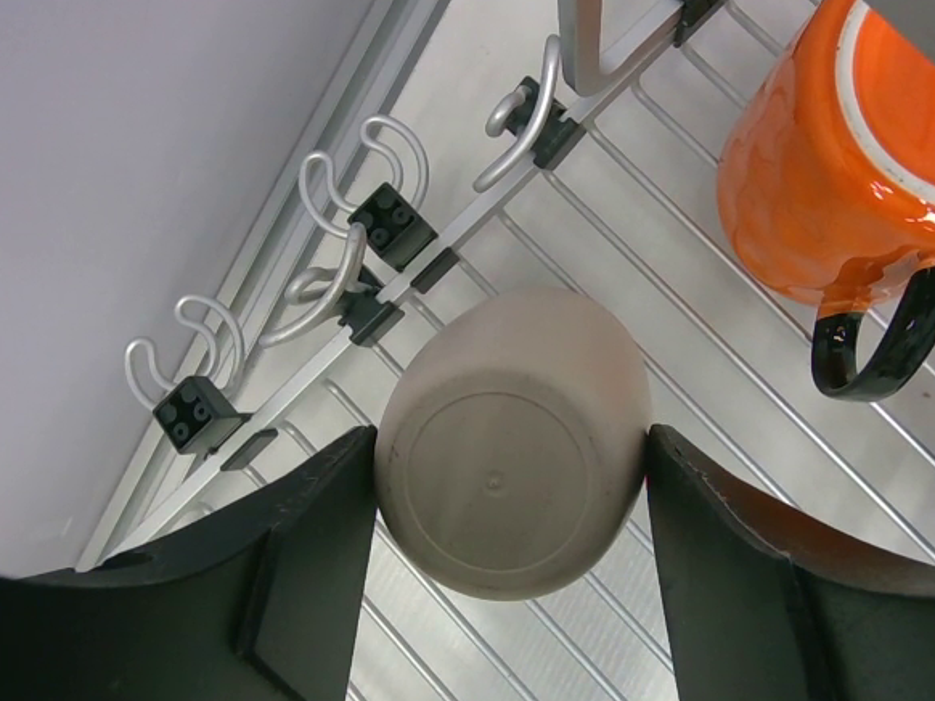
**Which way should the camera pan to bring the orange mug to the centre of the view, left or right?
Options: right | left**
right

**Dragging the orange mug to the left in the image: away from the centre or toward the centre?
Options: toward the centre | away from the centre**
toward the centre

